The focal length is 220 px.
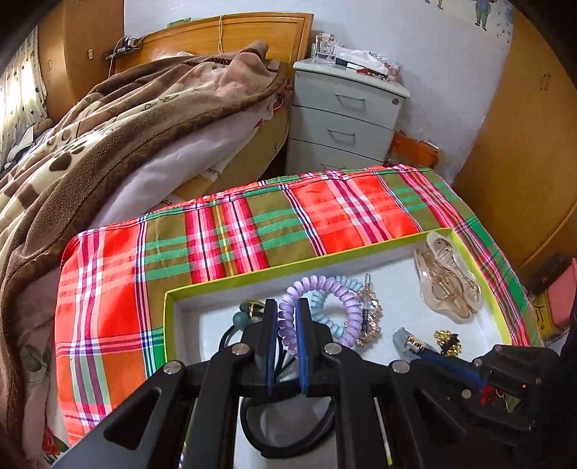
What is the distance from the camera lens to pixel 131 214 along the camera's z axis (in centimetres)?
29.0

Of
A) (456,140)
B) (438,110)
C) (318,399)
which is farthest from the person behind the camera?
(456,140)

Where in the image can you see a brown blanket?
(108, 137)

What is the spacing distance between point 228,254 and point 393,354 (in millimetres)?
161

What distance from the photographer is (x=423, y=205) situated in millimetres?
255

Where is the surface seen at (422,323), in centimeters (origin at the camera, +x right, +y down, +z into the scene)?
(12.2, 6.6, 16.2)

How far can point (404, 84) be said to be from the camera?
0.790 metres

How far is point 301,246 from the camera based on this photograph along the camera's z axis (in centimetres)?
19.7

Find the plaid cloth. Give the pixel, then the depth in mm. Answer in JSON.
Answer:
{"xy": [231, 238], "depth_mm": 196}

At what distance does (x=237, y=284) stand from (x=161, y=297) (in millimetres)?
71

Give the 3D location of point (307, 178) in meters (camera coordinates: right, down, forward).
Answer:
(0.027, -0.082, 0.254)

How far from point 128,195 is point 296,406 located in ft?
1.170

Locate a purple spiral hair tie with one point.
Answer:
(326, 281)

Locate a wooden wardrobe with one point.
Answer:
[523, 162]

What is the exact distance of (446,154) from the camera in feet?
3.173

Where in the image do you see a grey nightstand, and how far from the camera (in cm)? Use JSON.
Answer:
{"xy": [346, 115], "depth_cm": 65.5}

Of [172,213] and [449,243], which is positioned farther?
[172,213]

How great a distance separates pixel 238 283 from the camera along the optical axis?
5.77 inches

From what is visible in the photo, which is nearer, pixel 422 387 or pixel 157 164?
pixel 422 387

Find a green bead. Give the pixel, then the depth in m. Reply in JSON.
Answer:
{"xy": [240, 319], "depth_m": 0.146}

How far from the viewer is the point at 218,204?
0.730ft

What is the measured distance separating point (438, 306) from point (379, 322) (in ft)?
0.212

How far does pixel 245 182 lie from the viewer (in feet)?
1.984
